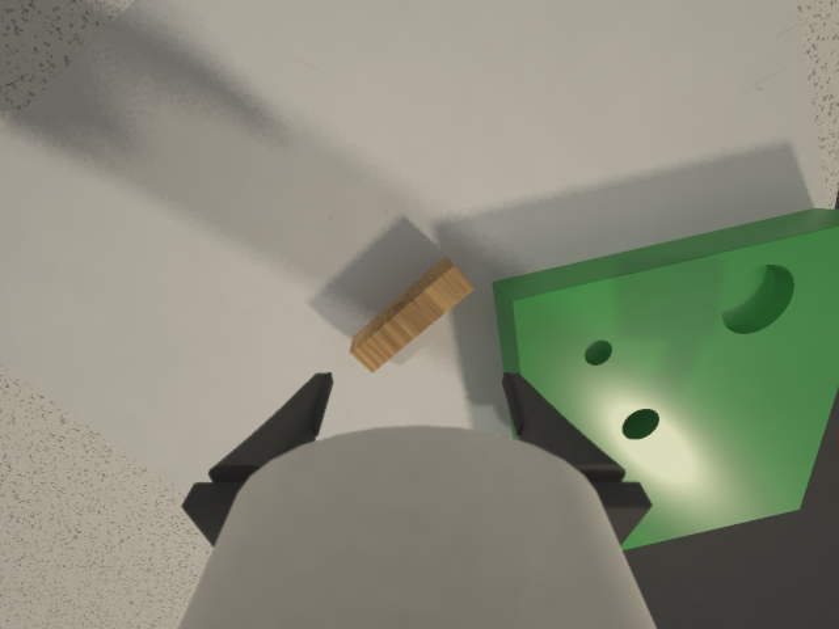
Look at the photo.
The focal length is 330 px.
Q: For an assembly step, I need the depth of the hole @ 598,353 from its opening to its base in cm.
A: 0.6 centimetres
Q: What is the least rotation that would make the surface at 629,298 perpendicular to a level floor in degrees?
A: 90°
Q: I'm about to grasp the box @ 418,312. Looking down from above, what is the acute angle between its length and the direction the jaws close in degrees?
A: 41°
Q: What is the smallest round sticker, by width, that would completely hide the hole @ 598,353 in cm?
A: 1.5 centimetres
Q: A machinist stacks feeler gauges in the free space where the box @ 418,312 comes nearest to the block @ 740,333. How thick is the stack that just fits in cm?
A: 1.6 centimetres
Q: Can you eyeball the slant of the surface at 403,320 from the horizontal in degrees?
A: 1°
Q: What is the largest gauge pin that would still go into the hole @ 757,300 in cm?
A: 3.9 centimetres
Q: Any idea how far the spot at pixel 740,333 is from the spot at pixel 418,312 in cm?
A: 17.7 centimetres
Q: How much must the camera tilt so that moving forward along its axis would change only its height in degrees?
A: 22°
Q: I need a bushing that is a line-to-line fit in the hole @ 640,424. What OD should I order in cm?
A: 2.3 centimetres
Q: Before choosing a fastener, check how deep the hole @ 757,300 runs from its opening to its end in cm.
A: 0.9 centimetres
